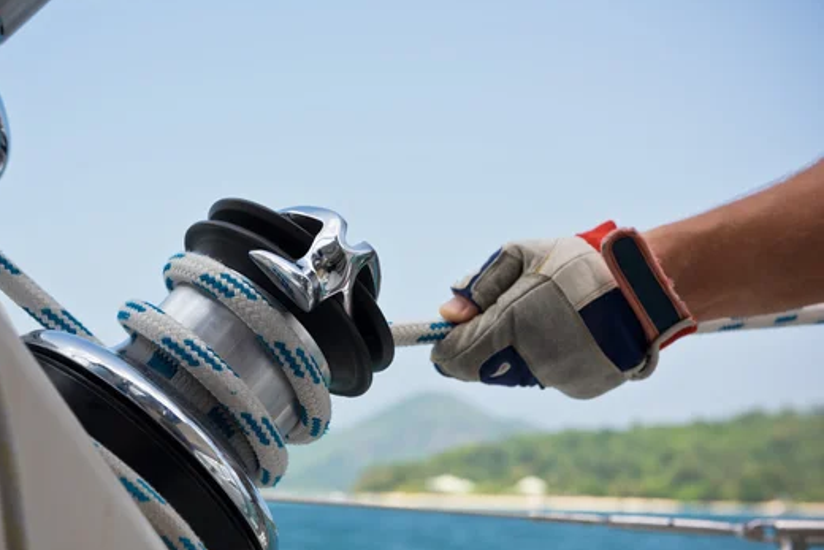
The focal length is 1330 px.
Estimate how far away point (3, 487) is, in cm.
31.7
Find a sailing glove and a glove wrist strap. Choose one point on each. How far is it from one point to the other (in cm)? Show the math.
Sailing glove: at (564, 314), depth ≈ 72.0 cm
Glove wrist strap: at (644, 287), depth ≈ 71.6 cm
Gap in the image plane ≈ 4.4 cm
Depth gap = 72.0 − 71.6 = 0.4 cm
Total distance = √(gap in the image plane² + depth gap²) = √(4.4² + 0.4²) = 4.4 cm
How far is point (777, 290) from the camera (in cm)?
80.1
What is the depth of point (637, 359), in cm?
72.9
